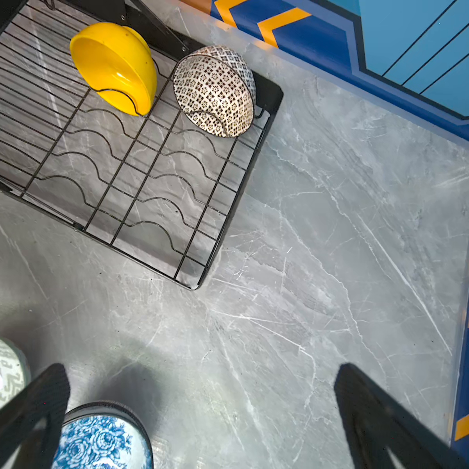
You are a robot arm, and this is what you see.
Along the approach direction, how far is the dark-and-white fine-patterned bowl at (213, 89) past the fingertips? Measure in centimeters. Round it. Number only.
28
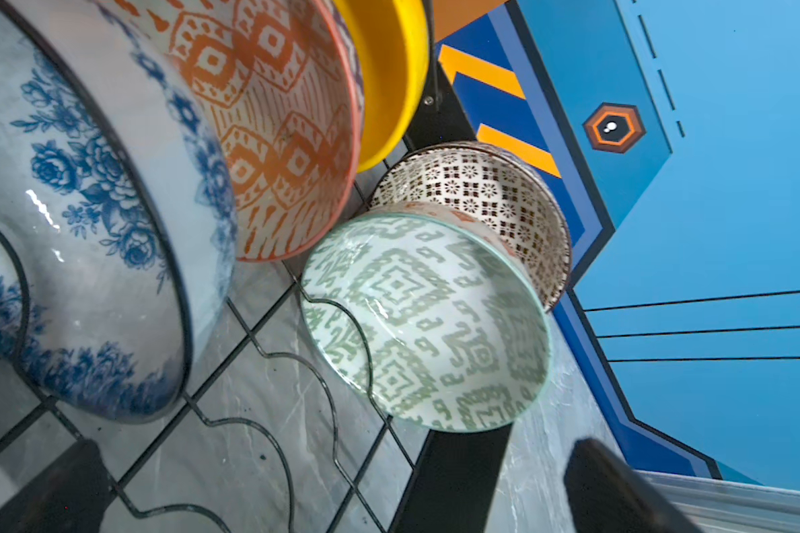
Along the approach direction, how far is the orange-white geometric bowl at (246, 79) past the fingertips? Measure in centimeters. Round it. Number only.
14
